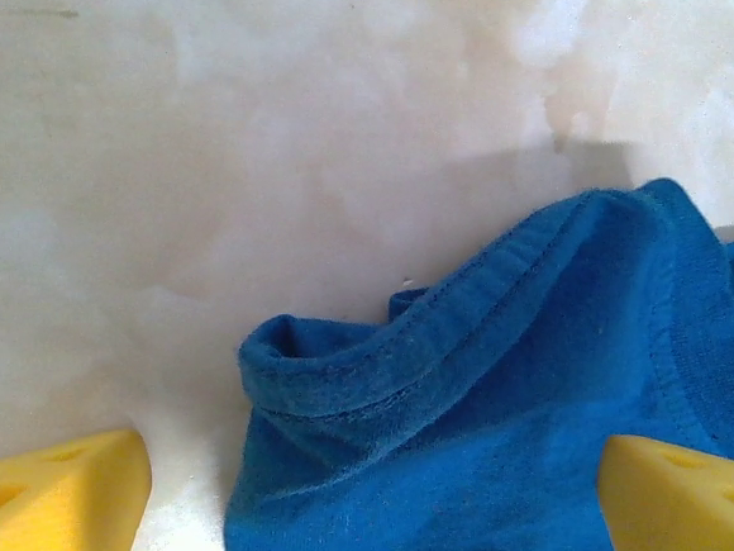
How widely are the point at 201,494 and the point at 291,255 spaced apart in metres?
0.052

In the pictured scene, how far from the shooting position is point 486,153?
0.372 ft

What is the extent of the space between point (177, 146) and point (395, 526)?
86 millimetres

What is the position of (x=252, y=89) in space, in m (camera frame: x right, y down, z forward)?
(-0.022, -0.035, 0.094)

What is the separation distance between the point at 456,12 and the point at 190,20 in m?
0.055

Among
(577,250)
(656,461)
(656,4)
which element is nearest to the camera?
(656,461)

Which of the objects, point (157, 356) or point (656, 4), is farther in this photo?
point (656, 4)

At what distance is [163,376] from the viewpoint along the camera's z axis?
95 millimetres

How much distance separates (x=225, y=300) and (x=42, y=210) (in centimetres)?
3.5

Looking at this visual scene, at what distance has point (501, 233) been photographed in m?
0.115

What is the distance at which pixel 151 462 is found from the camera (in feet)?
0.314

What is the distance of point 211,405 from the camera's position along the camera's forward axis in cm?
9.8

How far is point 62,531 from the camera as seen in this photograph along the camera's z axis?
71mm

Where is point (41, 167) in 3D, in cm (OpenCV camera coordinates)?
(-5.5, -1.8, 8.4)

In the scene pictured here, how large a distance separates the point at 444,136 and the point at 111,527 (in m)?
0.098

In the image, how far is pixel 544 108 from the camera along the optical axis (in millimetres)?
117

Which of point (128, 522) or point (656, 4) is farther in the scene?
point (656, 4)

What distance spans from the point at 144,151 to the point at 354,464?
0.222 ft

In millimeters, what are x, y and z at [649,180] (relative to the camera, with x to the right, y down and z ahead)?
(69, -23, 121)

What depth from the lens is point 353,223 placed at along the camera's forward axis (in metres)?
0.104

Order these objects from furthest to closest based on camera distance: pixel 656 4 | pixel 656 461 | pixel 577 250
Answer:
pixel 656 4 → pixel 577 250 → pixel 656 461

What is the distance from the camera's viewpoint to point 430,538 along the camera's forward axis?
0.105 metres
